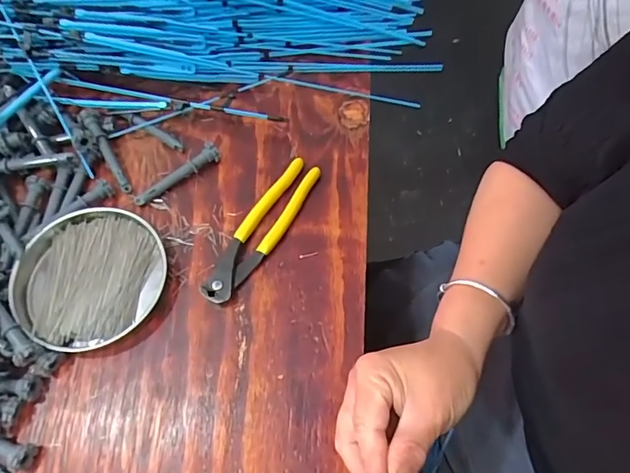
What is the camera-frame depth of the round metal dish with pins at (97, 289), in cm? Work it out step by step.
Opposite edges: (9, 278), (166, 278)
Real size parallel to the image plane ≈ 14.1 cm
Size in the image = 166 - 9 = 157 px
Focal length ≈ 480 px
Distance = focal length · real size / size in the image = 480 · 14.1 / 157 = 43.1 cm
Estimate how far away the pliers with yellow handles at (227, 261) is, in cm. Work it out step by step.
Opposite edges: (304, 162), (207, 299)
Real size parallel to the image plane ≈ 16.0 cm
Size in the image = √((304 - 207)² + (299 - 162)²) = 168 px
Distance = focal length · real size / size in the image = 480 · 16.0 / 168 = 45.7 cm
